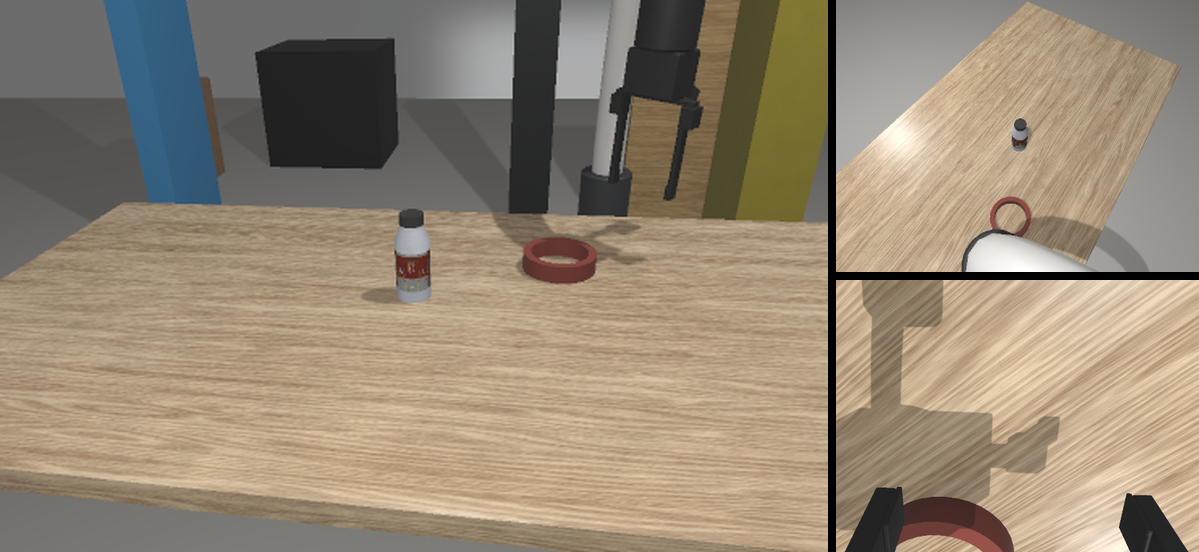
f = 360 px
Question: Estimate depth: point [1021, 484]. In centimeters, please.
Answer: Around 23.1 cm

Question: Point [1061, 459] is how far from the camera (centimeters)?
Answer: Around 22.4 cm

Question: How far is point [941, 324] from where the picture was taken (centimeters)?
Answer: Around 18.7 cm

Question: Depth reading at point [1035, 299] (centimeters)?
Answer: Around 18.4 cm

